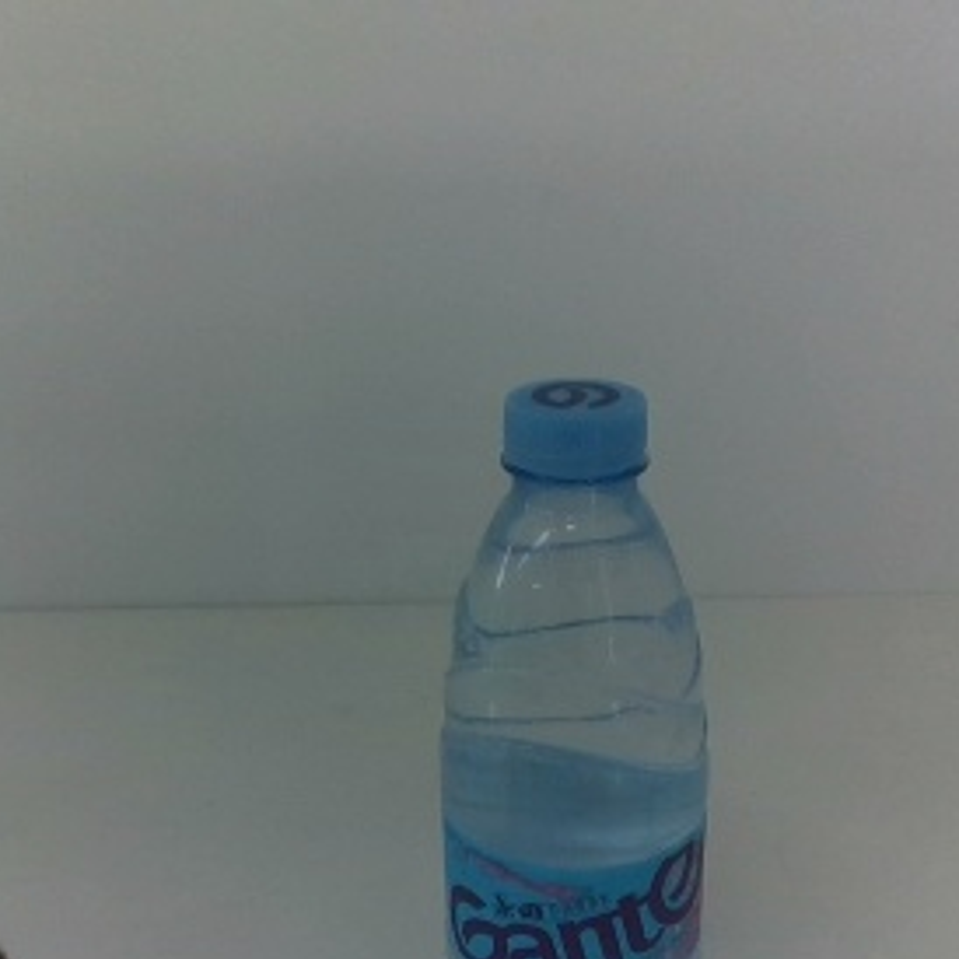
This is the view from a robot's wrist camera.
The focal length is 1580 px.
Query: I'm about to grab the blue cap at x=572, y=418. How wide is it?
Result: 0.030 m.
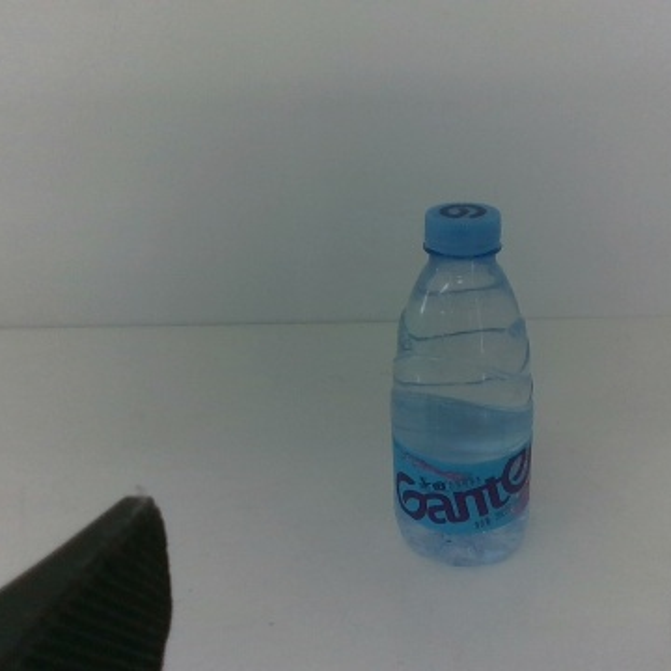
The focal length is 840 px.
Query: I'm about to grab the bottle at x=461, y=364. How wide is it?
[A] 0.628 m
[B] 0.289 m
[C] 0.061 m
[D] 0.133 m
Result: C
